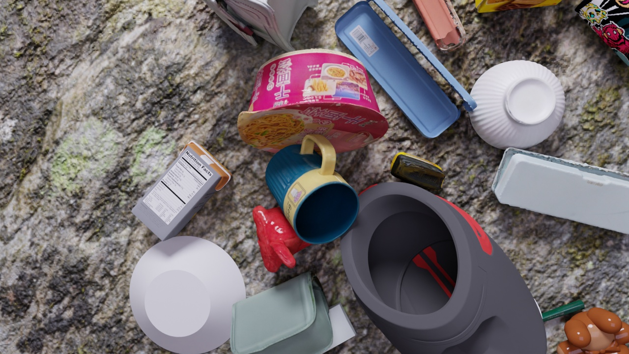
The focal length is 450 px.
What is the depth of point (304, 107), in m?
0.513
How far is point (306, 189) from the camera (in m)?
0.498
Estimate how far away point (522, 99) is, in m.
0.539
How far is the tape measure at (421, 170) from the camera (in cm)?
58.6
